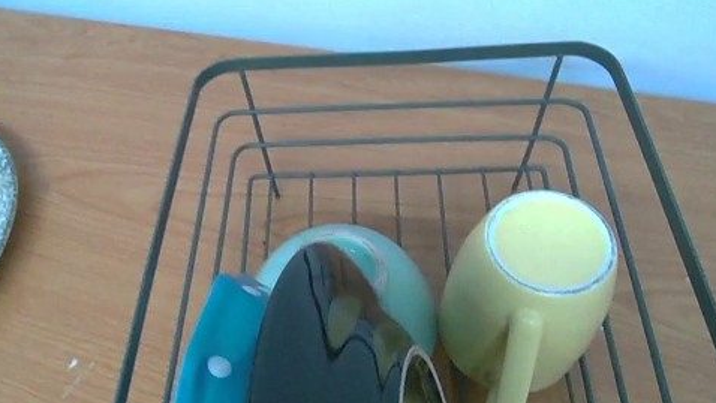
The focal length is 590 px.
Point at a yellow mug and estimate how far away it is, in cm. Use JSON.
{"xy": [529, 286], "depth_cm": 25.5}
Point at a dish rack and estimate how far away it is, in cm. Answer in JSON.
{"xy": [409, 159], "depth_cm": 45.7}
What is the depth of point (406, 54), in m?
0.366
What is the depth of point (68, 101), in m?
0.550
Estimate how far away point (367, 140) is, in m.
0.472
